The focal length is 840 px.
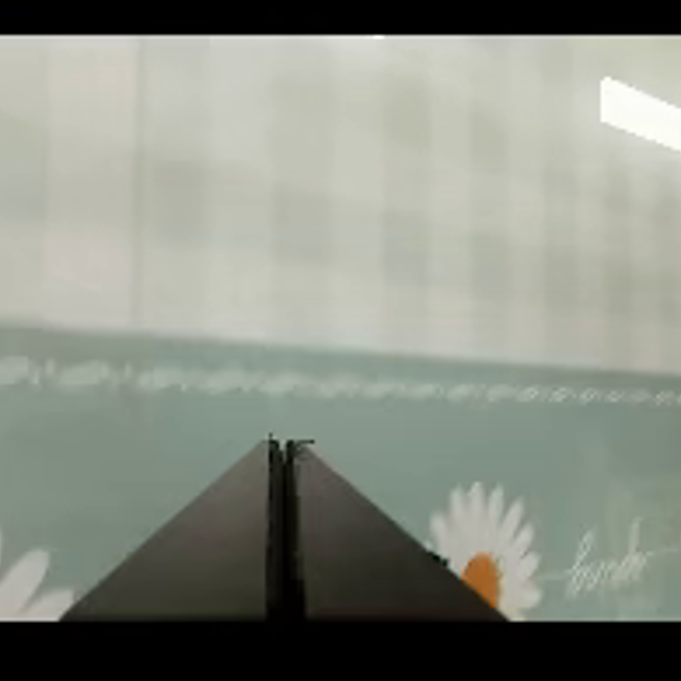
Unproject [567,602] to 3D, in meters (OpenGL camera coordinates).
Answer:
(0.150, -0.173, -0.563)

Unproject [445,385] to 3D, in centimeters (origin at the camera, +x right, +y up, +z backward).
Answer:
(6.1, -2.7, -49.8)

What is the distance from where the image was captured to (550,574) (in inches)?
21.79

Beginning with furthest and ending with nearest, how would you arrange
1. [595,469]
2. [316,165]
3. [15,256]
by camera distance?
[595,469] → [316,165] → [15,256]

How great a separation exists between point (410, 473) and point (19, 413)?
0.228 metres

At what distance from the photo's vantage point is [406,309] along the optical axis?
0.479 m

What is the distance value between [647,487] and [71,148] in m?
0.500

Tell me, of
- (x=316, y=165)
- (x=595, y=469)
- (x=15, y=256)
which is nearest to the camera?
(x=15, y=256)

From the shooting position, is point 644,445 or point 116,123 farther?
point 644,445

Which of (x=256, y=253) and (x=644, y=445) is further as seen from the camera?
(x=644, y=445)

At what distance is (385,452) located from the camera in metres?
0.460

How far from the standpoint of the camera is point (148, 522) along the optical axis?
35.6cm

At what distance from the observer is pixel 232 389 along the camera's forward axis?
392 mm

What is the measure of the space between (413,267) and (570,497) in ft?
0.686

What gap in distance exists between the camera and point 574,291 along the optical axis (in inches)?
23.67

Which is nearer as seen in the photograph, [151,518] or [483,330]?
[151,518]

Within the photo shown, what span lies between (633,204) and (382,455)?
34.0 centimetres

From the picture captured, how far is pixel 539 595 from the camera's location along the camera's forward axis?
54.4 cm

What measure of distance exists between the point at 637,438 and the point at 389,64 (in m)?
0.344

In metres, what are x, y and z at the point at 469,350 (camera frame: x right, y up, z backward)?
(0.078, -0.006, -0.516)

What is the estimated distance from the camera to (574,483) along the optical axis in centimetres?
58.2

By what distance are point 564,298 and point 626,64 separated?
22.2 cm

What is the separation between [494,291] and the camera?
537 millimetres
